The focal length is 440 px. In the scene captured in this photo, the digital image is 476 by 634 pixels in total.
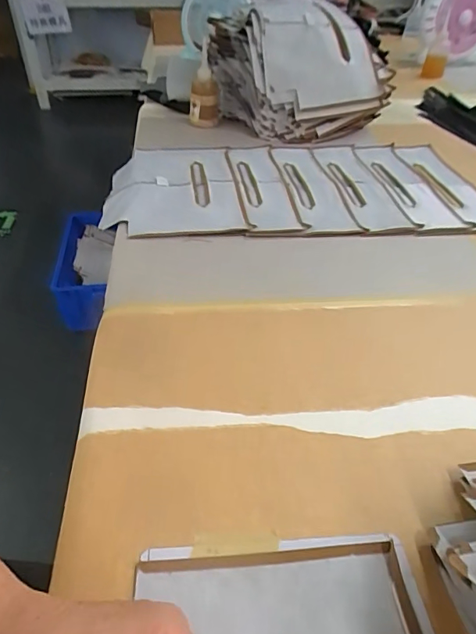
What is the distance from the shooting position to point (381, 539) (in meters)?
0.329

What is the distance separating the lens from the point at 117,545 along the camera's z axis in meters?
0.319

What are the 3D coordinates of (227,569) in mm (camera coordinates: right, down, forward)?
(-7, 179, 310)

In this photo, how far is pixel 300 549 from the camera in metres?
0.322

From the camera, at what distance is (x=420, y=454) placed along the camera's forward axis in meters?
0.393

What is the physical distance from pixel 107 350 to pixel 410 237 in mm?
474

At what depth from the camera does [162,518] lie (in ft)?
1.107

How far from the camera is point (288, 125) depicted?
95.3cm

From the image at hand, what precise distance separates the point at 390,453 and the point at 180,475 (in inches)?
7.29

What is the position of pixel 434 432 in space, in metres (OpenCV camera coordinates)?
(0.181, 0.107, 0.411)

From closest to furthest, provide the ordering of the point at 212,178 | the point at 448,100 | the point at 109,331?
the point at 109,331 → the point at 212,178 → the point at 448,100

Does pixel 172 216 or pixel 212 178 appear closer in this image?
pixel 172 216

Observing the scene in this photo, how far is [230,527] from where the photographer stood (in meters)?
0.334

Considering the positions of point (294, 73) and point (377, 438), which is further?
point (294, 73)

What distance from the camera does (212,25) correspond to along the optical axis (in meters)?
0.978

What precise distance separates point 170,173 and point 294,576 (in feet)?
2.281

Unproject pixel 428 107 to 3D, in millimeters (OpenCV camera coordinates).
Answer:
(471, -518, 1120)

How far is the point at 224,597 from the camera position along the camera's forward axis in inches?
11.69

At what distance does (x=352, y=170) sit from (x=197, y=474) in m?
0.710

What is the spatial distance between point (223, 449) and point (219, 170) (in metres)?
0.566

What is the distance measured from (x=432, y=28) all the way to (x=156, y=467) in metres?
1.560

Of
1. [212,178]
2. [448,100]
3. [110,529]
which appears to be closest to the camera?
[110,529]
